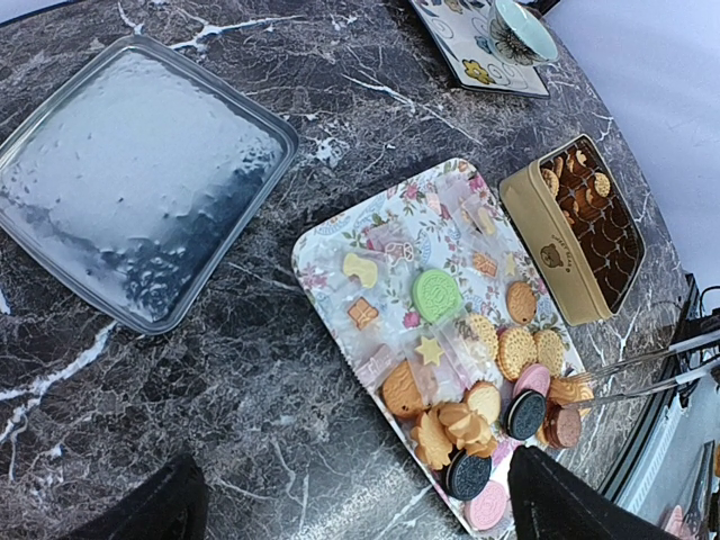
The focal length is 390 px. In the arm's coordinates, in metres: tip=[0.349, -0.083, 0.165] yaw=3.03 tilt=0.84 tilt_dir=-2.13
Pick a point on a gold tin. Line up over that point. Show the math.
Gold tin: at (581, 235)
Going straight down, the gripper lands at: (253, 429)
Error right in the image ~ 0.307 m
Error up in the image ~ 0.164 m
Image right, in the arm's axes = (cos(yaw), sin(yaw)) = (cos(3.03), sin(3.03)) = (-0.994, 0.111)
Image up, in the arm's axes = (-sin(yaw), cos(yaw)) = (-0.111, -0.994)
Move = error right * image right + error up * image up = 0.307 * (-0.994, 0.111) + 0.164 * (-0.111, -0.994) = (-0.323, -0.129) m
Goal = tip + move = (0.349, -0.083) + (-0.323, -0.129) = (0.026, -0.212) m
Length of the move = sqrt((-0.323)**2 + (-0.129)**2) = 0.348 m
Lined up already (within 0.02 m)? 0.348 >= 0.02, so no
